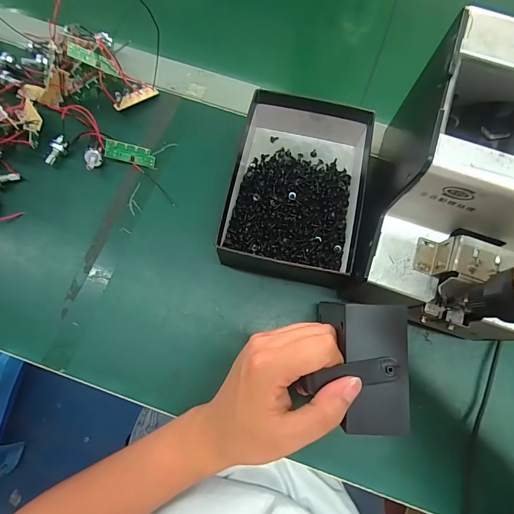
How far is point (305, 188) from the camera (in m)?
0.296
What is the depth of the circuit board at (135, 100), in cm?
36.0
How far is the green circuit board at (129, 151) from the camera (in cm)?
33.9
